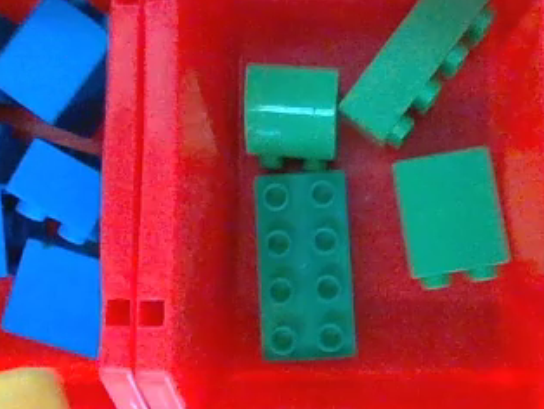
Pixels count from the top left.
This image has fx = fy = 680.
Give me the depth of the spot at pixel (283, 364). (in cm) 25.1 cm
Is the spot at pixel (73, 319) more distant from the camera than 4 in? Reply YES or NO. YES
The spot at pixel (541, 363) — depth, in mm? 192 mm
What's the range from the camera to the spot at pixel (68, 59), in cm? 24.2 cm
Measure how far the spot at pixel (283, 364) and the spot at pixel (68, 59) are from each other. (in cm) 13.2 cm
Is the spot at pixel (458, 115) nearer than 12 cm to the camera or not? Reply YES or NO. NO
